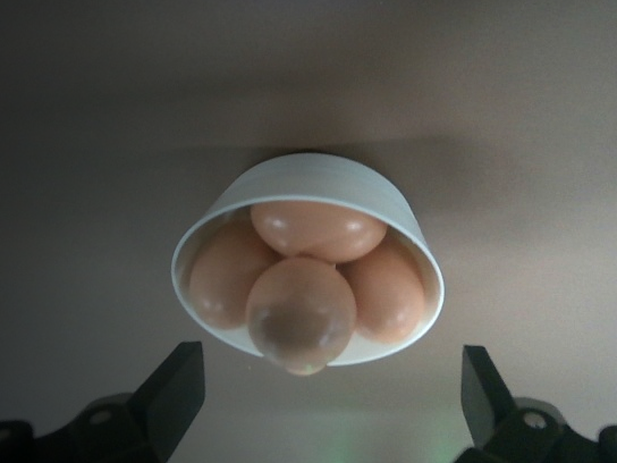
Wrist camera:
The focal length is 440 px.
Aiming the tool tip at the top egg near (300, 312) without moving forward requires 0.5in left and 0.6in up.
